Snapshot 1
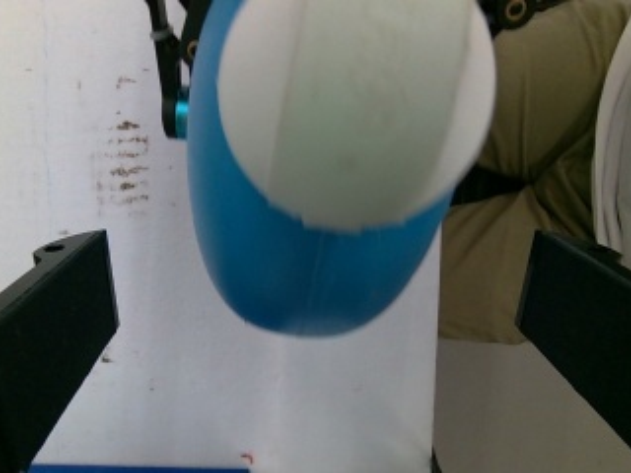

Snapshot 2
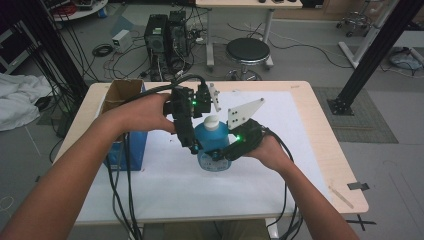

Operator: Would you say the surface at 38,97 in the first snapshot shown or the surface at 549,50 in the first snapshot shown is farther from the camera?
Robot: surface at 549,50 in the first snapshot shown
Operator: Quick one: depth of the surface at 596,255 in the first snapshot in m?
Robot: 0.087
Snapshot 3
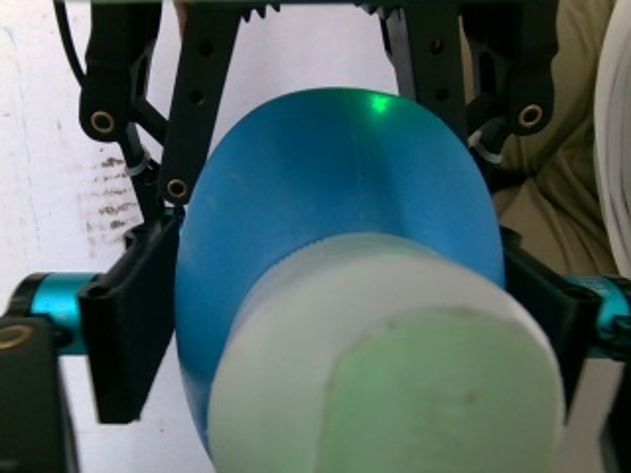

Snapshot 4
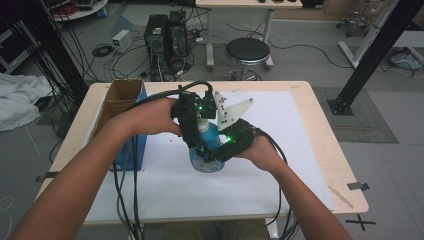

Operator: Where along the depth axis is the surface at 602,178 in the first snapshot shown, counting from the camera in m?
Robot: 0.418
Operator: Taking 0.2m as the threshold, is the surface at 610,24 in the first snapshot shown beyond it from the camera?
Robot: Yes.
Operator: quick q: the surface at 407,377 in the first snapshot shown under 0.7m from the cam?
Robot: Yes.
